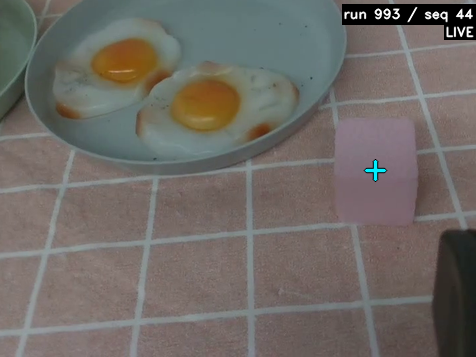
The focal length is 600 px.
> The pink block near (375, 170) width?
About 3.5cm.
